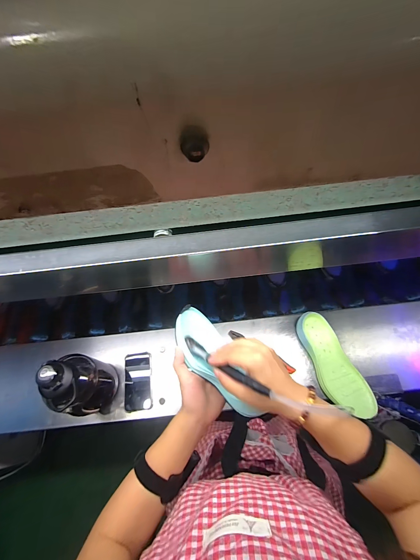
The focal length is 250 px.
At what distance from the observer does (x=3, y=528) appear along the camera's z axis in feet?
4.57

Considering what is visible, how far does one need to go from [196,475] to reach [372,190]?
59.5cm

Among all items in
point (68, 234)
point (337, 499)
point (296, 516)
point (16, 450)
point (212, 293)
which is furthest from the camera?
point (16, 450)

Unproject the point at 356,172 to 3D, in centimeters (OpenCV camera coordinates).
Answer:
(8.2, -6.0, 14.0)

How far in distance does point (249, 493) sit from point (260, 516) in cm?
3.5

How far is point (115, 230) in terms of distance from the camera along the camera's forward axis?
0.43 metres

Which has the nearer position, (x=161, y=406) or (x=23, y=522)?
(x=161, y=406)

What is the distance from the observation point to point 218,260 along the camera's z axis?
2.797 ft

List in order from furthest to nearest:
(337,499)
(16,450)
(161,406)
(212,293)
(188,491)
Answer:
(16,450), (212,293), (161,406), (337,499), (188,491)

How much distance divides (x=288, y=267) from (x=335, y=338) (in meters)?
0.27

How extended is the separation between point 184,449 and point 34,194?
0.37m

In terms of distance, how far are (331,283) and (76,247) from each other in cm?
75.6

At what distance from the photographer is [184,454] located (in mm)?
357

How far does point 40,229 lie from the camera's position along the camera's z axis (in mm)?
434

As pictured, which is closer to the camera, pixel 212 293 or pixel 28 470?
pixel 212 293

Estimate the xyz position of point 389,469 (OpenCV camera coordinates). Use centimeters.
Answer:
(20.6, 21.8, 28.7)

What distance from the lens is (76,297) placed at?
85.9cm

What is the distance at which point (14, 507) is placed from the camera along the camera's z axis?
142.0 cm

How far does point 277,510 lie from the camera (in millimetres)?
261

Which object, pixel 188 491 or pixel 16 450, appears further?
pixel 16 450

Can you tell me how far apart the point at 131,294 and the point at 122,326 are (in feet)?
0.38

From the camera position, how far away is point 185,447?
35.8 centimetres

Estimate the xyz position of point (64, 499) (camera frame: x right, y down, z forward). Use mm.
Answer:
(-878, 1330, 1513)
